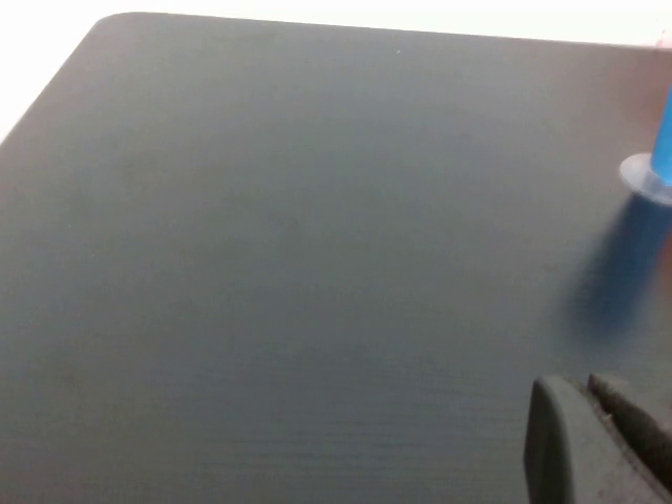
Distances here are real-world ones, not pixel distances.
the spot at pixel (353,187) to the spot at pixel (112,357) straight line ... 16cm
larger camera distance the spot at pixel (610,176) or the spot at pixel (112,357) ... the spot at pixel (610,176)
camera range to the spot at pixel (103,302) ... 27cm
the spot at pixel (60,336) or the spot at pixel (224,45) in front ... the spot at pixel (60,336)
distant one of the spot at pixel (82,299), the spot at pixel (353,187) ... the spot at pixel (353,187)
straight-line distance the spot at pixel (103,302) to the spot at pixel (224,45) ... 28cm
